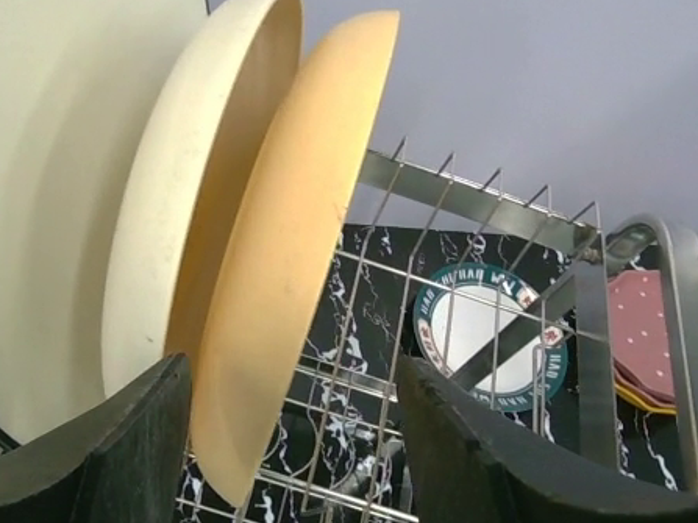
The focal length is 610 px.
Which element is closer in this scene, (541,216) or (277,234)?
(277,234)

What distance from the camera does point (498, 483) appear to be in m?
0.075

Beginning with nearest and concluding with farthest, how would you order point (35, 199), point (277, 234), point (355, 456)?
1. point (277, 234)
2. point (35, 199)
3. point (355, 456)

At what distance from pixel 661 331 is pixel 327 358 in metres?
0.435

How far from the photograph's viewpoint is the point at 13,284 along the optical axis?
183 mm

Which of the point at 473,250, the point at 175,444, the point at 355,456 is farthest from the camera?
the point at 473,250

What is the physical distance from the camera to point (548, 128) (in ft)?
2.328

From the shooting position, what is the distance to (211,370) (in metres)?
0.175

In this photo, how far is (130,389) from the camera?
4.24 inches

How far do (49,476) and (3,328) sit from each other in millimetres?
132

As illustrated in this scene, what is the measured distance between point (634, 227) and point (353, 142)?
0.794 feet

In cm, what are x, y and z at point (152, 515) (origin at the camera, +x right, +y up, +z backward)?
(-3.3, -4.2, -9.7)

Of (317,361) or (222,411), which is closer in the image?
(222,411)

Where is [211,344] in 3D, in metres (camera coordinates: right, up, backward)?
(-0.040, -0.024, -0.176)

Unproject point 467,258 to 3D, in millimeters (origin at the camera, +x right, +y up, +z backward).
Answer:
(159, 3, -836)

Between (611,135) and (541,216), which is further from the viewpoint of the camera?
(611,135)

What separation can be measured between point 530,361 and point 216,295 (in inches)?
25.53

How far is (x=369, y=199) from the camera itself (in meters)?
0.777

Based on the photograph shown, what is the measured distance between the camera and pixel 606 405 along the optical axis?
12.48 inches

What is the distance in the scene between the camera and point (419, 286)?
78.8cm

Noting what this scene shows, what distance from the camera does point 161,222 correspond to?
156 millimetres

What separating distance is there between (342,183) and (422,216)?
676 mm

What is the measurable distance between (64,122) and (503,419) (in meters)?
0.169
